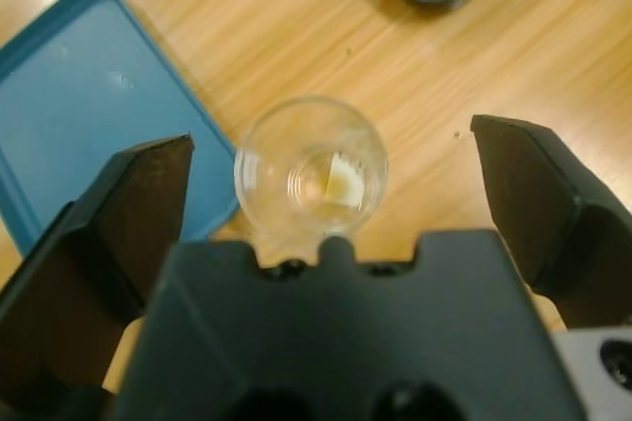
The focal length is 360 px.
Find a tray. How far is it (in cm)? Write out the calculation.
Position in the image: (82, 88)
Edge pixels: (2, 216), (183, 80)
Span in the image = √((183 − 2)² + (216 − 80)²) = 226 px
Real span ≈ 17.7 cm
Distance from the camera = focal length × real span / span in the image = 360 × 17.7 / 226 = 28.2 cm
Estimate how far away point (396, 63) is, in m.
0.255
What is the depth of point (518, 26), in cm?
24.7
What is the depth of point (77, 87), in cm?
29.1
